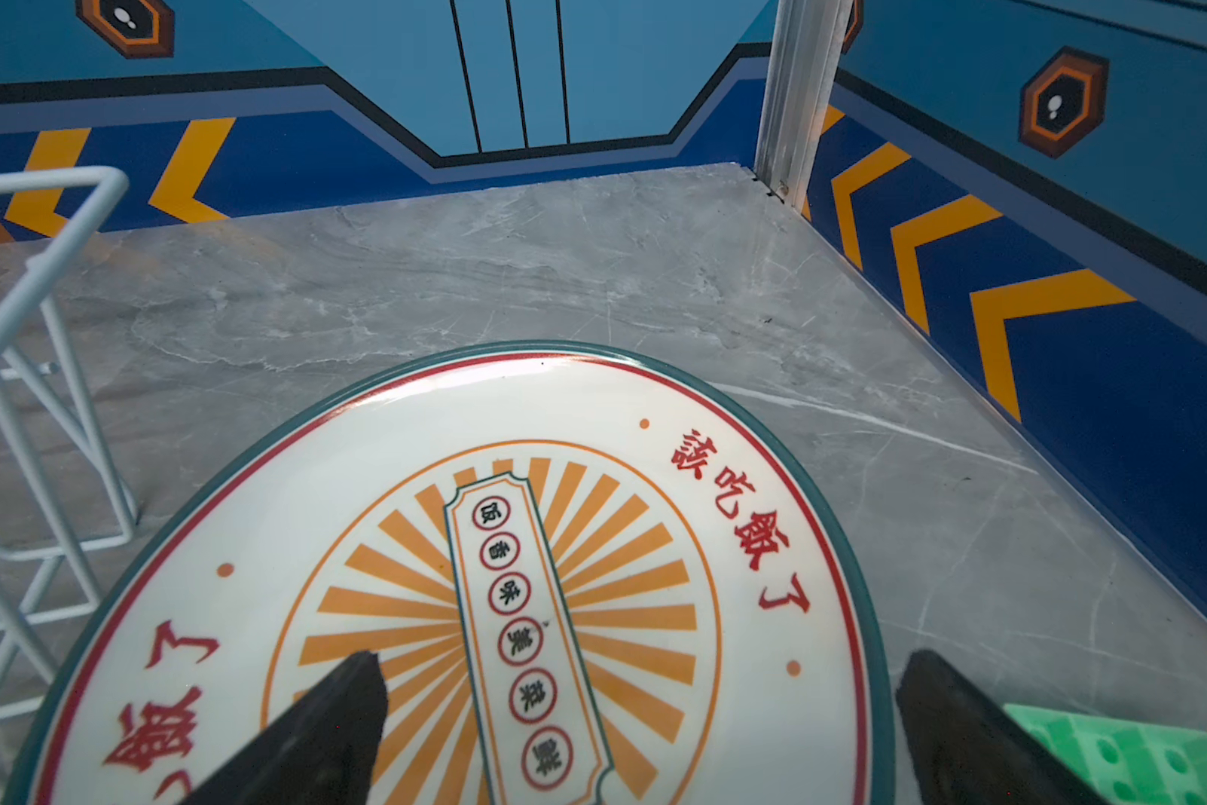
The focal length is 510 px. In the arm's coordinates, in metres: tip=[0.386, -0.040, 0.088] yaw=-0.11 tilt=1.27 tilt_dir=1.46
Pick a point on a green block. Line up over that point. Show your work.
Green block: pixel (1132, 763)
Where the gripper would land: (640, 749)
Error right in the image ≈ 0.144 m
Error up in the image ≈ 0.002 m
Image right, in the arm's axes = (cos(yaw), sin(yaw)) = (cos(-0.11), sin(-0.11)) = (0.994, -0.110)
Image up, in the arm's axes = (-sin(yaw), cos(yaw)) = (0.110, 0.994)
Move = error right × image right + error up × image up = 0.144 × (0.994, -0.110) + 0.002 × (0.110, 0.994) = (0.143, -0.014) m
New position = tip + move = (0.386, -0.040) + (0.143, -0.014) = (0.529, -0.054) m
Length of the move = √(0.143² + (-0.014)²) = 0.144 m
Lined up before moving (within 0.02 m)? 0.144 ≥ 0.02, so no
